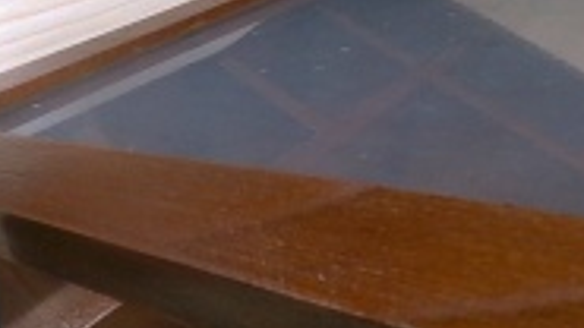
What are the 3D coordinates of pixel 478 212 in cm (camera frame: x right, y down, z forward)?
(2.0, 0.6, 8.0)

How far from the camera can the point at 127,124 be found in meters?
0.174

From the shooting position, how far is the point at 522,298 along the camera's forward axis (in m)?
0.066

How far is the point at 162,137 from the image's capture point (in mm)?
166

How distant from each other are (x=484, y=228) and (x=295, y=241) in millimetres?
20

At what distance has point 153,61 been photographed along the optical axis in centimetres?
21.8

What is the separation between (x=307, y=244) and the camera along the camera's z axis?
0.258ft

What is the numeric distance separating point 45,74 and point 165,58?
40mm

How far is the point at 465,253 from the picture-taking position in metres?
0.074

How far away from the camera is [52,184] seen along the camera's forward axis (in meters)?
0.105

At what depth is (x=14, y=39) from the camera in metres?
0.294

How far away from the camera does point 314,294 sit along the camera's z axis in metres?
0.070

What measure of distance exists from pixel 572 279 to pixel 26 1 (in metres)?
0.307

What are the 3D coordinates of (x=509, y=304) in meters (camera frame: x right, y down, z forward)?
(0.019, 0.013, 0.066)

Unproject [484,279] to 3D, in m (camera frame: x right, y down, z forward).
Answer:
(0.018, 0.011, 0.070)
